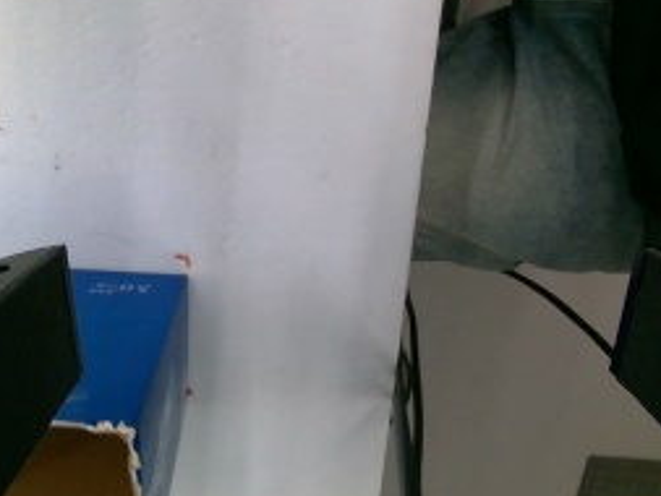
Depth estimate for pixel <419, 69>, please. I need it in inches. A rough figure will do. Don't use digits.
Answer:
Thirteen inches
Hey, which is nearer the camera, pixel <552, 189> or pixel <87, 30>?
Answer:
Pixel <87, 30>
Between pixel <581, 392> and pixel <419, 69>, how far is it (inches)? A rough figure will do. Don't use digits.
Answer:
Forty-two inches
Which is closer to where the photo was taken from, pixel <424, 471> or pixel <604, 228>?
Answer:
Pixel <604, 228>
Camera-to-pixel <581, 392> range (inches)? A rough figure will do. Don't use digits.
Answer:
Forty-seven inches
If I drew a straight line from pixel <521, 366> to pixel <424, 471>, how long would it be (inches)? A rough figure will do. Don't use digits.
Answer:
Twelve inches
